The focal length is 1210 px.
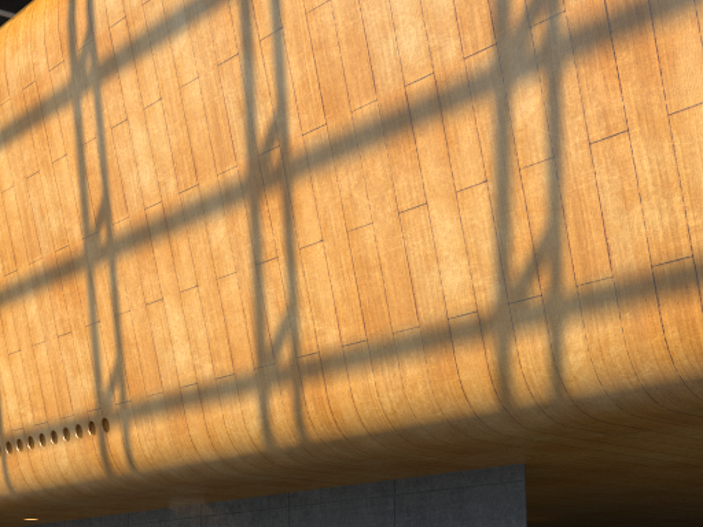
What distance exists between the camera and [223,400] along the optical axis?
11.0 meters

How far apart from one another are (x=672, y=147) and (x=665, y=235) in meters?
0.52

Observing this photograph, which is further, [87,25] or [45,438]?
[45,438]

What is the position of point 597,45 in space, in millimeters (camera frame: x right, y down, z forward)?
(1531, -1326, 8070)

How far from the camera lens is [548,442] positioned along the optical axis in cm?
952

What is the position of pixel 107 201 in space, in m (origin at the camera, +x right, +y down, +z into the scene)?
(-2.39, -0.61, 12.05)

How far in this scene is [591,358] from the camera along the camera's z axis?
26.8 feet

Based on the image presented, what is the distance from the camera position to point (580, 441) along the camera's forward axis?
31.0 feet

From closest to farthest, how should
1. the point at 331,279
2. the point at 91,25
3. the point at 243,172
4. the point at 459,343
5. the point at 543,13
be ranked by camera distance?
the point at 543,13, the point at 459,343, the point at 331,279, the point at 243,172, the point at 91,25

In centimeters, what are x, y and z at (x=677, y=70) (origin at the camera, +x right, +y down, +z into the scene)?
(193, -111, 768)

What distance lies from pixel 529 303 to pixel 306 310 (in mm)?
2257

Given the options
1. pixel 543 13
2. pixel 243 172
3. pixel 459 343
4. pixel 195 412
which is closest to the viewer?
pixel 543 13

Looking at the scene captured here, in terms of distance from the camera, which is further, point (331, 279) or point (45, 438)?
point (45, 438)

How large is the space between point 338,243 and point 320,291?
443 mm

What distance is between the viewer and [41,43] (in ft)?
41.7

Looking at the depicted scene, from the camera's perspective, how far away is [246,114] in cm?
1050

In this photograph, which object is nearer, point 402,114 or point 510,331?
point 510,331

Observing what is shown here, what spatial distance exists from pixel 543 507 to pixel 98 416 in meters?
5.63

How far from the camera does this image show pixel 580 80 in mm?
8171

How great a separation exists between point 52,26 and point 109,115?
132cm

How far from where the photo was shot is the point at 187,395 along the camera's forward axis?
11345mm

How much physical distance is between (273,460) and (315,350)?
53.6 inches

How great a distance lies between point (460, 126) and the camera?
887cm
